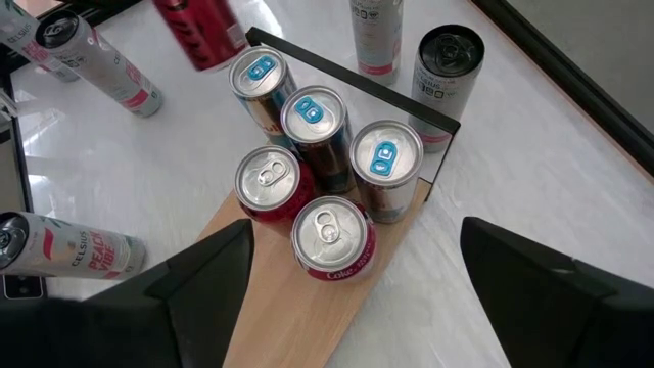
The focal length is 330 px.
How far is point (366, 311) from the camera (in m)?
0.37
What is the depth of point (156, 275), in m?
0.07
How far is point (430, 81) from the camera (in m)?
0.29
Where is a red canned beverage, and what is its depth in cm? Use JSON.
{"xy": [332, 235], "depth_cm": 23.7}
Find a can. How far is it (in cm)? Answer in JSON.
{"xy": [66, 36], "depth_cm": 37.8}
